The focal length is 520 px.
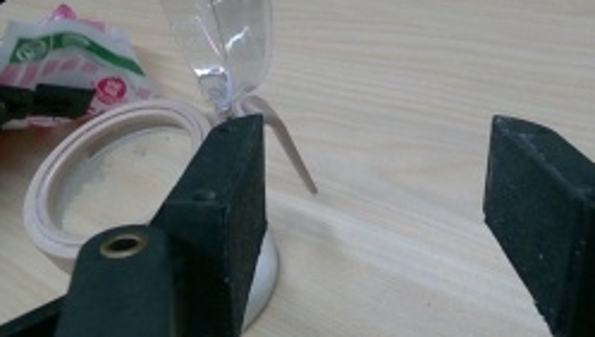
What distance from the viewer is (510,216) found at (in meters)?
0.090

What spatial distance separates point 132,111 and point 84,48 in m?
0.154

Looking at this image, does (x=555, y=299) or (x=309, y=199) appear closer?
(x=555, y=299)

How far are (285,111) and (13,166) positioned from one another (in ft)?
0.662

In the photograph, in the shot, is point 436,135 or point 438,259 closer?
point 438,259

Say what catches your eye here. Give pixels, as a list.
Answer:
- jar [125, 182]

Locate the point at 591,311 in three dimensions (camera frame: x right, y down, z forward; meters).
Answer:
(0.041, 0.020, 0.072)

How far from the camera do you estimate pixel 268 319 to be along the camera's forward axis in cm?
25.5

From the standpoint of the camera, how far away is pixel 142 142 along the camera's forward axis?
0.800ft

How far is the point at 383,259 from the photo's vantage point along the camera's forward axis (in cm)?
25.8

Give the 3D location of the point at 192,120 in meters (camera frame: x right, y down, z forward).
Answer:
(-0.043, -0.020, 0.217)

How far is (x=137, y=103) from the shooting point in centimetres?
23.2

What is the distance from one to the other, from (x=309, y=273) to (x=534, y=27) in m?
0.223

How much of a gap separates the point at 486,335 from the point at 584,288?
166mm

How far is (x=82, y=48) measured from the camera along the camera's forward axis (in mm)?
355

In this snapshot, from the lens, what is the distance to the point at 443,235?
0.844 ft

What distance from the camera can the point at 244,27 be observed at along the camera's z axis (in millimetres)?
160

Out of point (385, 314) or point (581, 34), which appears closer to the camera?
point (385, 314)
